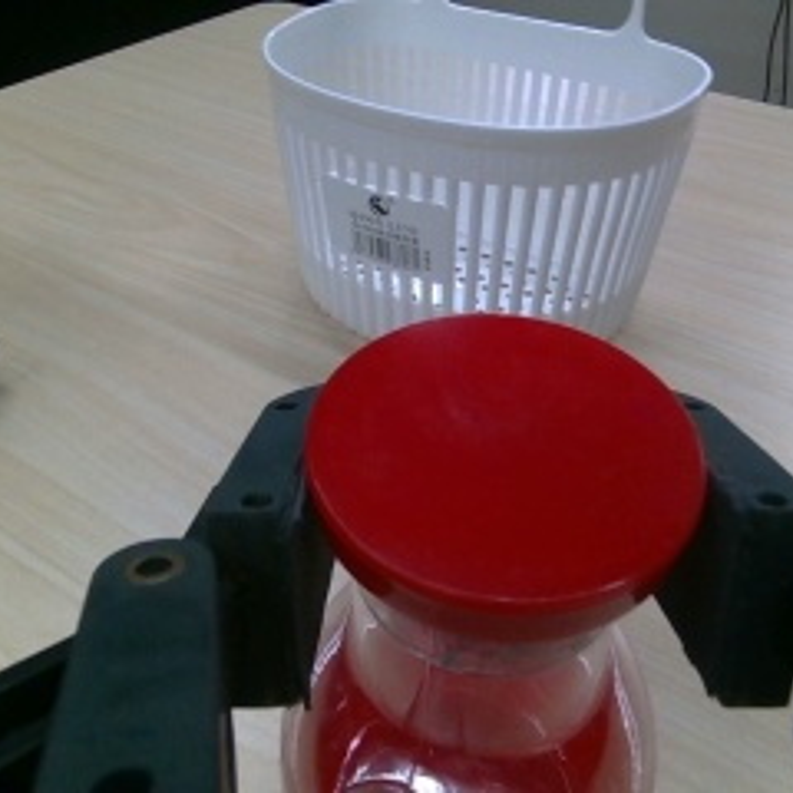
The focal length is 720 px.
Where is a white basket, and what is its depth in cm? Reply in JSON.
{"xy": [484, 127], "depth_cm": 20.5}
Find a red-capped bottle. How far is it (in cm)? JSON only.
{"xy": [507, 464], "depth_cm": 6.8}
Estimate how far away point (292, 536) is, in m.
0.07
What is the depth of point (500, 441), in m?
0.07
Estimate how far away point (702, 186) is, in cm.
40.4
